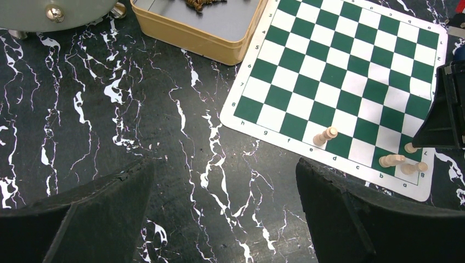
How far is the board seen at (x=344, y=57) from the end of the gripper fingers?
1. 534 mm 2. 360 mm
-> 2. 360 mm
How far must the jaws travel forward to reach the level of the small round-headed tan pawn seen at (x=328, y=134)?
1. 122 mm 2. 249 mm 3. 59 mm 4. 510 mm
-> 1. 122 mm
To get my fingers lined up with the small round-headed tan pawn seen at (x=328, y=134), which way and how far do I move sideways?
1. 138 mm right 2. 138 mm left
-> 1. 138 mm right
